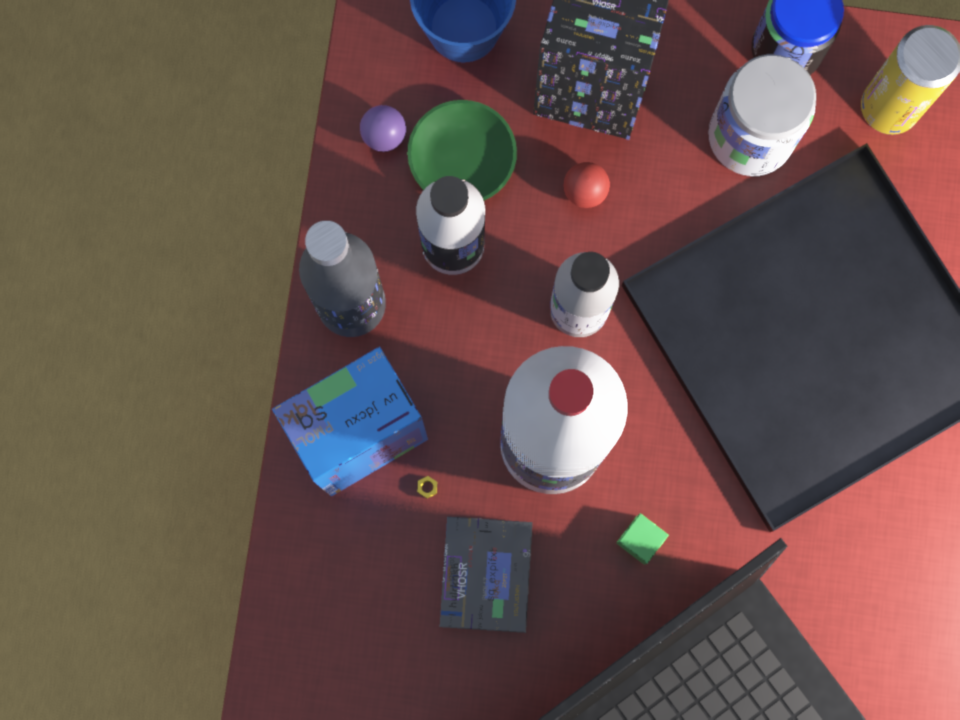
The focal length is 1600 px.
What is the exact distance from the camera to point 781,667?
133.4 centimetres

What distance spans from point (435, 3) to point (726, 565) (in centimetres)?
55.4

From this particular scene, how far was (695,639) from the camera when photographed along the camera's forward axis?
4.390 feet

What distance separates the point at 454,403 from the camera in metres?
1.383

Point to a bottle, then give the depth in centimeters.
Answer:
(451, 225), 126.9 centimeters

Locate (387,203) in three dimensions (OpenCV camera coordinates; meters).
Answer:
(-0.081, -0.138, 1.411)

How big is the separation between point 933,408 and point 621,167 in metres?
0.341

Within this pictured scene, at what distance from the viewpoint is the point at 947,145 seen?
4.657 feet

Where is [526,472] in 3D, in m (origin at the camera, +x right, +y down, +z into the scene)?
(0.036, 0.088, 1.257)

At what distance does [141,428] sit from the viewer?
2190 millimetres

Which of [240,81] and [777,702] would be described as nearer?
[777,702]

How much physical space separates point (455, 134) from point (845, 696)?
585 millimetres

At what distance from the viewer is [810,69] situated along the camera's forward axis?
55.14 inches

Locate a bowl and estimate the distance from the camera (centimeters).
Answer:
(463,146), 141.6 centimeters

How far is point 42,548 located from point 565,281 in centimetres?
115.1

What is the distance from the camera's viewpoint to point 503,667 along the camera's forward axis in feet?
4.417

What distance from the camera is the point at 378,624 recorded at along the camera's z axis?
1352mm

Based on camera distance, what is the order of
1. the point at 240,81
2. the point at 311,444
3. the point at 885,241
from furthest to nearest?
1. the point at 240,81
2. the point at 885,241
3. the point at 311,444

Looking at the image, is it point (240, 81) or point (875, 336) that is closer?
point (875, 336)
